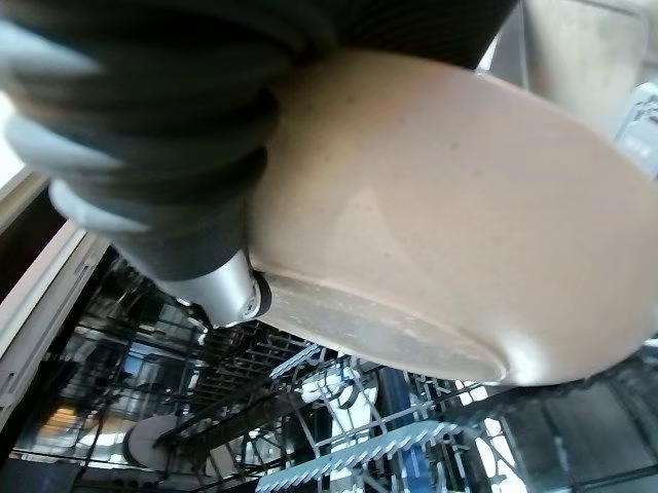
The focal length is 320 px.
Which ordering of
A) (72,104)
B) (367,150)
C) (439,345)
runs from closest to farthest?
1. (72,104)
2. (367,150)
3. (439,345)

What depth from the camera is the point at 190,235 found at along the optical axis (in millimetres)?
80

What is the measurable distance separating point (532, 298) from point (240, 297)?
0.289 feet

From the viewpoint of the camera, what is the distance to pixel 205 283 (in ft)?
0.33

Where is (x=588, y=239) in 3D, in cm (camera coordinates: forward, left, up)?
(7.6, -6.4, 0.5)

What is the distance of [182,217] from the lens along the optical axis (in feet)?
0.24

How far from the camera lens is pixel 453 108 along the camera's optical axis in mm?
66

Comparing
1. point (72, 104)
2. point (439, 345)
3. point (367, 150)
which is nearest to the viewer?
point (72, 104)

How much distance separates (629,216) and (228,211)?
0.304 ft

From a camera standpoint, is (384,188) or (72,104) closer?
(72,104)

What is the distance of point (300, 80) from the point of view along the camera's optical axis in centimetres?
7.0

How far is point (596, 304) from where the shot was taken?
86 mm

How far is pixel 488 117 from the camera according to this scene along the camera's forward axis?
66mm

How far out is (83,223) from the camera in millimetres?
74

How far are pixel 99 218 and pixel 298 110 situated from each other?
5.1cm

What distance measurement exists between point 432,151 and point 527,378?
9.5cm

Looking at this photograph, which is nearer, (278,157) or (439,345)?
(278,157)

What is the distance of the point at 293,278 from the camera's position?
0.356 feet

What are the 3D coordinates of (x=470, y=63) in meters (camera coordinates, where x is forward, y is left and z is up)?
(0.068, -0.033, 0.042)

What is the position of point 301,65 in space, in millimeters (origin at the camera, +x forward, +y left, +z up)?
(68, 3, 41)

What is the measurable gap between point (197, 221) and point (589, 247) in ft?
0.30

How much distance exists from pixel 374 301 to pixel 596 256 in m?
0.06
